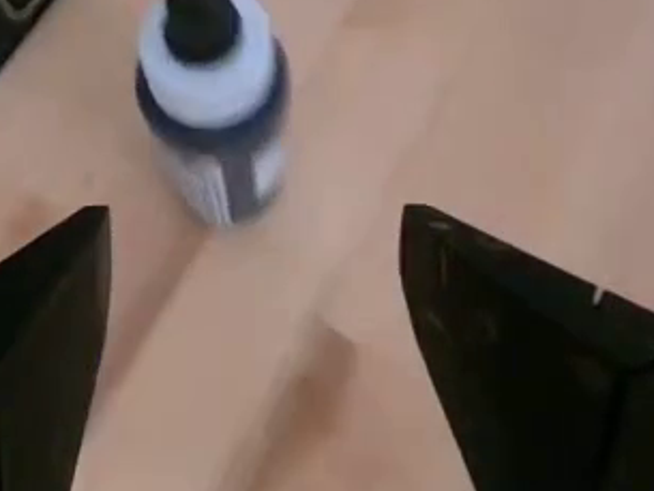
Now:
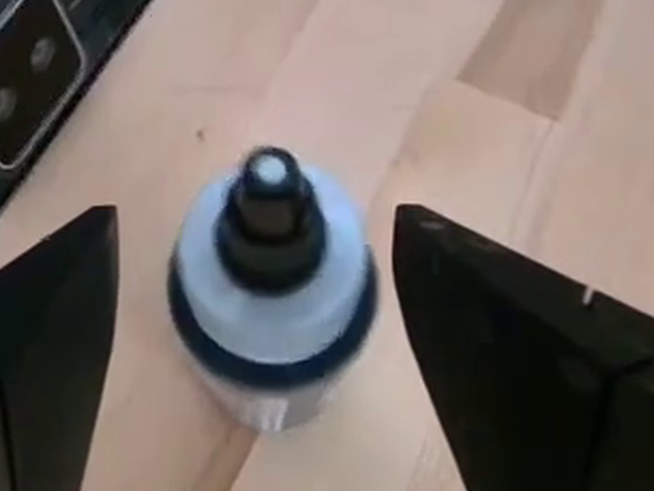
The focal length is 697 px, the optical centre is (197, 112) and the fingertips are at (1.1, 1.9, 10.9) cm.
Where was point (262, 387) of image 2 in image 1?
[200, 146]
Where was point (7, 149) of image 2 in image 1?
out of view
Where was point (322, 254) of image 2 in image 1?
[238, 31]
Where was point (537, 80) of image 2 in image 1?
out of view
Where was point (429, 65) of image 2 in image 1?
out of view
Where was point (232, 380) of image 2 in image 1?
[178, 141]
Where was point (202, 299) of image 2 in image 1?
[154, 70]
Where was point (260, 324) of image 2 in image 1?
[197, 92]
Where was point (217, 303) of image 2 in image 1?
[164, 75]
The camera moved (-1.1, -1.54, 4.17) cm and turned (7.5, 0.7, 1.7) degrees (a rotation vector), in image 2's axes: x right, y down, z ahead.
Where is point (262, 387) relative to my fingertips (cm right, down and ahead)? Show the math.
In image 1: (200, 146)
Lens distortion: small
Corrected for the turn = (200, 146) rotated by (-7.5, -0.7, -1.7) degrees = (194, 239)
Shift in y = 239 − 387 = -148 px
Pixels from centre = 239 − 112 = 127 px
Depth = (focal length × move down − pixels from centre × move ahead) / shift = (697 × (-1.54) − 127 × 4.17) / (-148) = (-1073.38 − 529.59) / (-148) = -1602.97 / (-148) = 10.8 cm
Right of the camera = (x − centre x) × depth / focal length = (262 − 197) × 10.8 / 697 = 1.0 cm
Down from the camera = (y − centre y) × depth / focal length = (387 − 112) × 10.8 / 697 = 4.3 cm
Offset = (right, down, depth) − fingertips = (1.0, 4.3, 10.8) − (1.1, 1.9, 10.9) = (-0.1, 2.4, -0.1) cm
Would closing now pinch that exact spot? no
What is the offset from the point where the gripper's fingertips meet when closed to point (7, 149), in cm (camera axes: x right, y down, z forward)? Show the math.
In image 1: out of view, so can't triangulate
Depth by eye ≈ 19.4 cm
Right of the camera = (x − centre x) × depth / focal length = (7 − 197) × 19.4 / 697 = -5.3 cm
Down from the camera = (y − centre y) × depth / focal length = (149 − 112) × 19.4 / 697 = 1.0 cm
Offset = (right, down, depth) − fingertips = (-5.3, 1.0, 19.4) − (1.1, 1.9, 10.9) = (-6.4, -0.9, 8.5) cm
Would closing now pinch that exact spot? no
